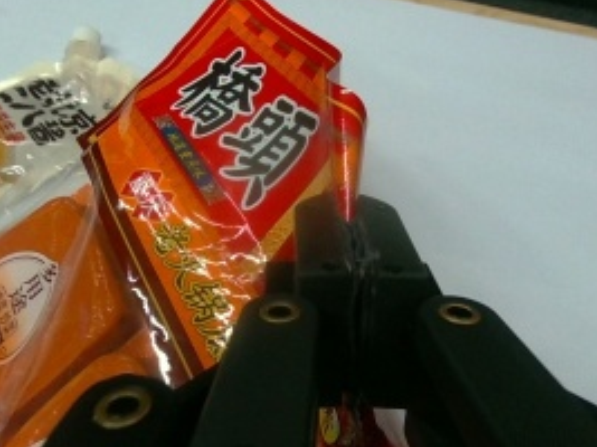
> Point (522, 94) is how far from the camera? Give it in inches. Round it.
approx. 12 inches
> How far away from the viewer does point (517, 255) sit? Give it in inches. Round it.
approx. 9 inches
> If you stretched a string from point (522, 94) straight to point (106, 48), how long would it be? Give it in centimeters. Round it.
approx. 27 centimeters
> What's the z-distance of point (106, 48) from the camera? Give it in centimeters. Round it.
approx. 32 centimeters
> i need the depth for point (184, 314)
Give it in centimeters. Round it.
approx. 12 centimeters
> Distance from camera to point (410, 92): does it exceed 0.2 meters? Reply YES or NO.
YES
